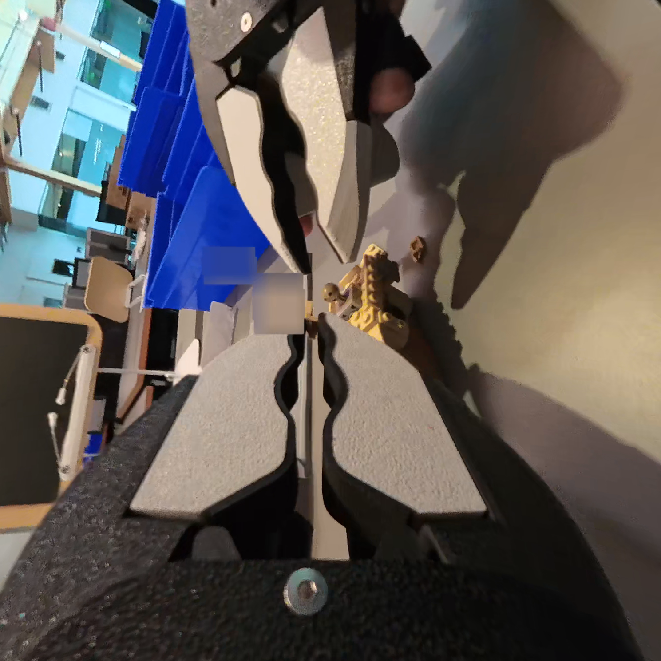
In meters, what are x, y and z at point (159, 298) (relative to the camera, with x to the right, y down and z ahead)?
(-0.236, -0.043, 0.480)

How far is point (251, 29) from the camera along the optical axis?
0.153 metres

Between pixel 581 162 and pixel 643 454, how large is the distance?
0.117 m

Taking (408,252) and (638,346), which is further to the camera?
(408,252)

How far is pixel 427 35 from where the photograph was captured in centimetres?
25.7

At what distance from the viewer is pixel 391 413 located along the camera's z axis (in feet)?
0.273

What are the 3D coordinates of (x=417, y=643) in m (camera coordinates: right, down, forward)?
(0.011, 0.039, 0.043)

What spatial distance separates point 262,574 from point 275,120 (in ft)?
0.596

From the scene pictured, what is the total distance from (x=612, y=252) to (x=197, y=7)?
20.5 centimetres

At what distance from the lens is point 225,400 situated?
85 mm

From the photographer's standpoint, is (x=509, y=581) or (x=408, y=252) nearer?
(x=509, y=581)

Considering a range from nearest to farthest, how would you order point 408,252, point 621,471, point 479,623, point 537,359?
point 479,623, point 621,471, point 537,359, point 408,252

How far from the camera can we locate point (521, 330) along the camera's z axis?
0.539ft

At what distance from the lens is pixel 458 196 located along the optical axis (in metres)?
0.208

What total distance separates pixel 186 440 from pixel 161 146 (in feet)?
2.515

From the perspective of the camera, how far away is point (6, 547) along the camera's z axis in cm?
451.2

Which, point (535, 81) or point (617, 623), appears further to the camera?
point (535, 81)

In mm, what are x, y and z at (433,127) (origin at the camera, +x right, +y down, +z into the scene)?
(63, -126, 234)

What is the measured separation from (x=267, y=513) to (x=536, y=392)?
5.12 inches

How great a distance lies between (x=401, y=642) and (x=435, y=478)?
3.0 centimetres

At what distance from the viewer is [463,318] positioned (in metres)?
0.189

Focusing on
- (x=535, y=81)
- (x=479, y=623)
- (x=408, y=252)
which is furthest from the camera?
(x=408, y=252)

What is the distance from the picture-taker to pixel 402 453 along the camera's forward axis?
0.241 feet
